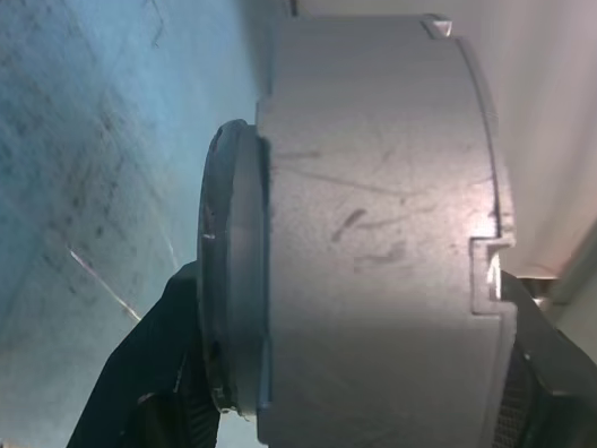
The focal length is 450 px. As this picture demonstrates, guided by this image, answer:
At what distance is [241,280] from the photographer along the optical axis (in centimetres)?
6.2

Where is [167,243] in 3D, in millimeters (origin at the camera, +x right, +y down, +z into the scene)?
(-54, 8, 183)

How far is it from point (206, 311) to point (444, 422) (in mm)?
36

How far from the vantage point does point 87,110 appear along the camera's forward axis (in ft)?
0.44

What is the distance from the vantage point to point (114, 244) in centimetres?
14.3

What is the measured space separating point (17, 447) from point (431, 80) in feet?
0.36

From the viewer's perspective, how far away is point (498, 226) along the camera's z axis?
0.195 ft

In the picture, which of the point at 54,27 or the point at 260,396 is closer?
the point at 260,396

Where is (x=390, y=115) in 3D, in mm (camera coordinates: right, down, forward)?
(13, -15, 62)

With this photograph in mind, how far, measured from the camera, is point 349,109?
0.203 feet

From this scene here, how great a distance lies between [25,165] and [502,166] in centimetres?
10.5

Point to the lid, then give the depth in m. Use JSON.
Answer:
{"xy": [227, 284], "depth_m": 0.062}

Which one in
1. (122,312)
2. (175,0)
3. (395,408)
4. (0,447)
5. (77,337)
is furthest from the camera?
(175,0)

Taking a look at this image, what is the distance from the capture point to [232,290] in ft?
0.20

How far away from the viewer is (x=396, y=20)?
74 mm

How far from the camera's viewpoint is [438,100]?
0.06 meters

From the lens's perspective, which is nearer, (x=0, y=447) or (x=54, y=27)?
(x=0, y=447)
